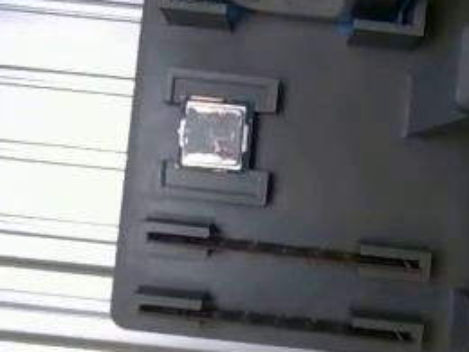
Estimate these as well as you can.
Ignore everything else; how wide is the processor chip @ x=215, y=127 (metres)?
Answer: My estimate is 0.036 metres.
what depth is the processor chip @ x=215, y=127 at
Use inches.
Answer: Maybe 14.2 inches.
